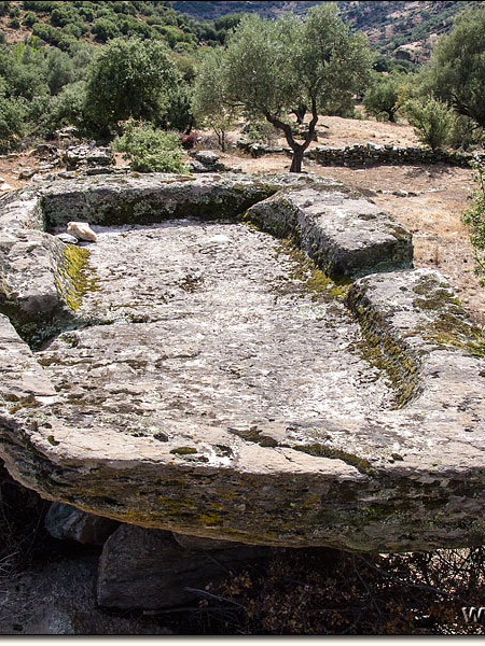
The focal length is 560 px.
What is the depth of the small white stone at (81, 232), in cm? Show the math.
Opposite edges: (66, 230), (97, 235)
Actual size: about 27.9 cm
Apparent size = sqrt((97 - 66)^2 + (235 - 230)^2) = 31 px
Distance = focal length * actual size / apparent size = 560 * 27.9 / 31 = 504.0 cm
